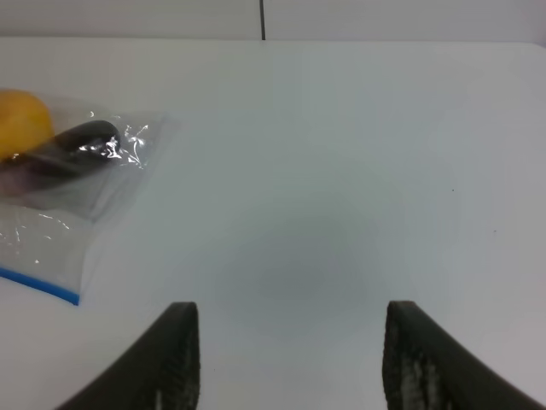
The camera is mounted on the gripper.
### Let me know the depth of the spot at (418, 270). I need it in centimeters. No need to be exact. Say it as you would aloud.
forty-four centimetres

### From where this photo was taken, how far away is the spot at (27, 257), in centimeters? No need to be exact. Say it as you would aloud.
forty-six centimetres

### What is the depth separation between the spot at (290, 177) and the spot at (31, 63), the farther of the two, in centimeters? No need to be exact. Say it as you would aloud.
fourteen centimetres

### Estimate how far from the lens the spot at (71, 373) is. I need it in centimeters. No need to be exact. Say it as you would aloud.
thirty-nine centimetres

